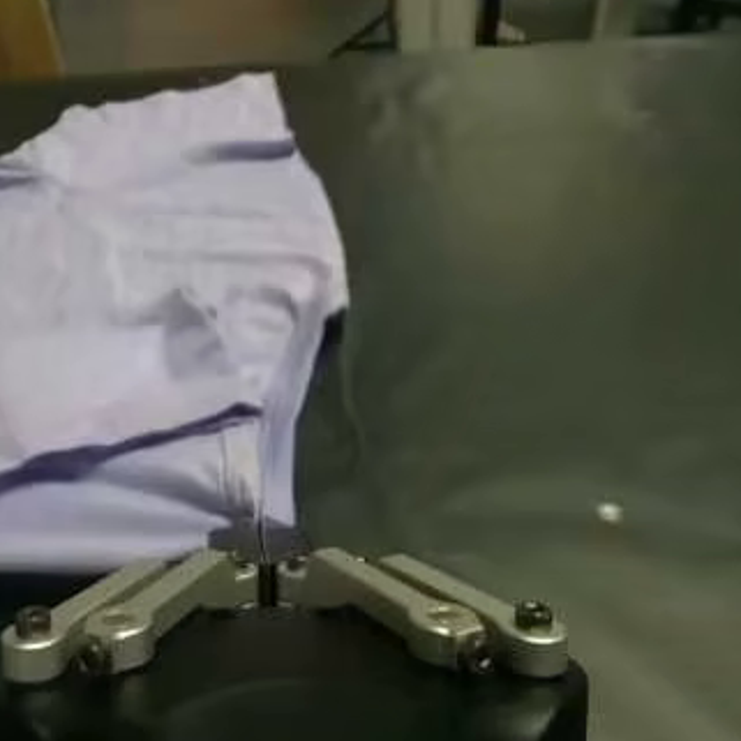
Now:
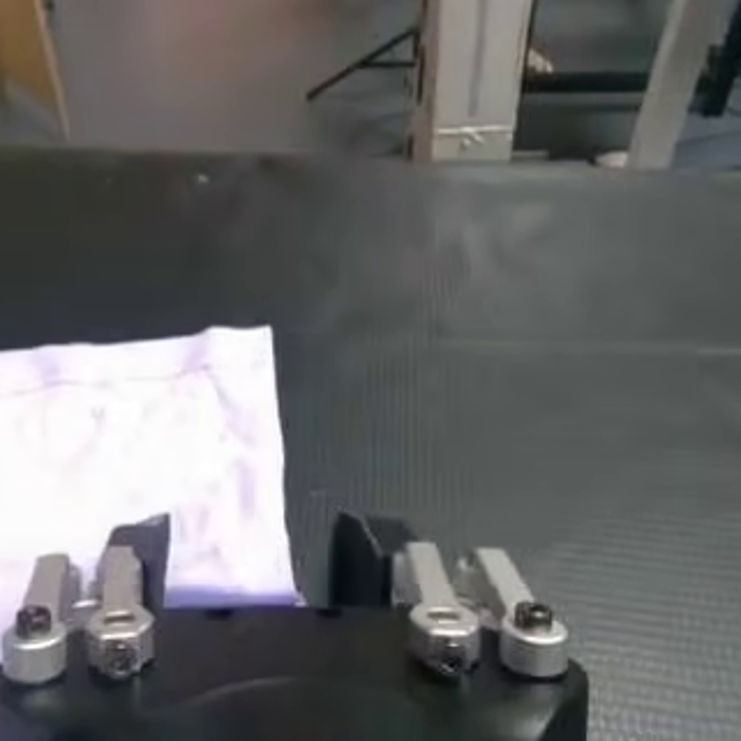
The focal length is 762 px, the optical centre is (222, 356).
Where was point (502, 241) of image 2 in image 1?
[405, 97]
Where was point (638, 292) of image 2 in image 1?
[489, 115]
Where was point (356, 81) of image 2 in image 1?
[343, 65]
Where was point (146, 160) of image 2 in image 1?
[163, 76]
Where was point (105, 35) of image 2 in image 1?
[105, 41]
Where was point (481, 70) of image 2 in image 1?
[438, 29]
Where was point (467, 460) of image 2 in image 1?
[372, 203]
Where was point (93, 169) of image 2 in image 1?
[126, 84]
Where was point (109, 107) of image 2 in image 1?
hidden
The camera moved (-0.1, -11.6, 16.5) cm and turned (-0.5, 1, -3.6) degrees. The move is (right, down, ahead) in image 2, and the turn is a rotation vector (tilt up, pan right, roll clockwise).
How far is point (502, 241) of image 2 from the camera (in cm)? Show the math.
In image 1: (405, 97)
Lens distortion: small
Corrected for the turn = (405, 97) rotated by (0.5, -1, 3.6) degrees = (408, 102)
Parallax in y = 102 - 241 = -139 px
Pixels from centre = 102 - 356 = -254 px
Depth = (focal length × move down - pixels from centre × move ahead) / parallax = (762 × (-11.6) - (-254) × 16.5) / (-139) = (-8839.2 - (-4191)) / (-139) = -4648.2 / (-139) = 33.4 cm
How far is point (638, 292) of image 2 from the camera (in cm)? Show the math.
In image 1: (489, 115)
Lens distortion: small
Corrected for the turn = (489, 115) rotated by (0.5, -1, 3.6) degrees = (490, 126)
Parallax in y = 126 - 292 = -166 px
Pixels from centre = 126 - 356 = -230 px
Depth = (focal length × move down - pixels from centre × move ahead) / parallax = (762 × (-11.6) - (-230) × 16.5) / (-166) = (-8839.2 - (-3795)) / (-166) = -5044.2 / (-166) = 30.4 cm
